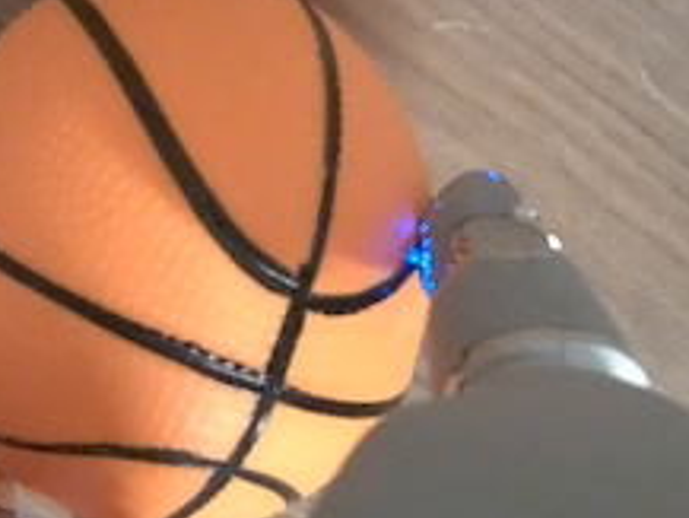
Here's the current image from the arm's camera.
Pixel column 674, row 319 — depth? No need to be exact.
24 centimetres.

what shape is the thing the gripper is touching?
round, like a sphere

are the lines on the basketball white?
no, the lines on the basketball are black.

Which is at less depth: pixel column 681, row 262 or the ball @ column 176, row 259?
The ball @ column 176, row 259.

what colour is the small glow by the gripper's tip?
the small glow is blue.

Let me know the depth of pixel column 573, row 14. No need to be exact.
18 centimetres.

